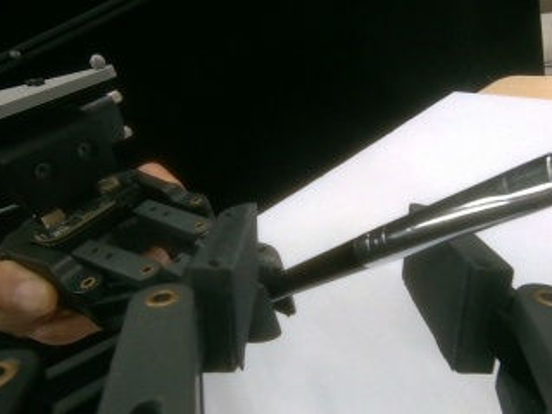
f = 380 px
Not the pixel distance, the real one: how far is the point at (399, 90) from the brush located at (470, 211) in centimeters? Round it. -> 142 centimeters.
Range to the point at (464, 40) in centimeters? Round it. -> 135 centimeters.
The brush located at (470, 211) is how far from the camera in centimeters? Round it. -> 7 centimeters.
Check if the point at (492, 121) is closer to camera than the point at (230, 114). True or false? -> True.
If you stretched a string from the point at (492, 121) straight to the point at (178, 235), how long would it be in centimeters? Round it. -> 42 centimeters.
